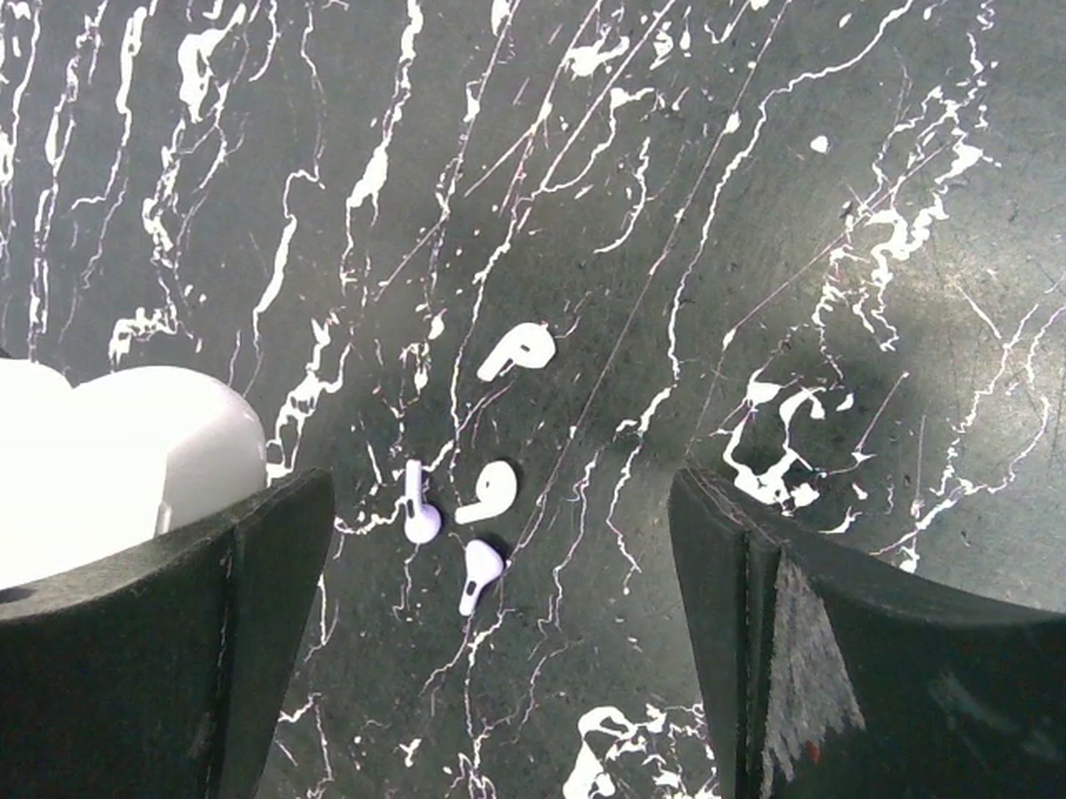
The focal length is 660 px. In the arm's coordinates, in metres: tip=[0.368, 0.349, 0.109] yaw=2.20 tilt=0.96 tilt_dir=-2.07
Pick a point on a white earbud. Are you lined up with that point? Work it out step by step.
White earbud: at (527, 348)
Where the gripper would land if lowered straight down: (635, 444)
Error right in the picture ~ -0.036 m
Error up in the picture ~ 0.032 m
Picture right, in the arm's axes = (cos(yaw), sin(yaw)) = (cos(2.20), sin(2.20)) = (-0.589, 0.808)
Picture up, in the arm's axes = (-sin(yaw), cos(yaw)) = (-0.808, -0.589)
Move = error right * picture right + error up * picture up = -0.036 * (-0.589, 0.808) + 0.032 * (-0.808, -0.589) = (-0.005, -0.048) m
Goal = tip + move = (0.368, 0.349) + (-0.005, -0.048) = (0.363, 0.301) m
Length of the move = sqrt((-0.005)**2 + (-0.048)**2) = 0.048 m
Lined up (within 0.02 m)? 0.048 >= 0.02, so no
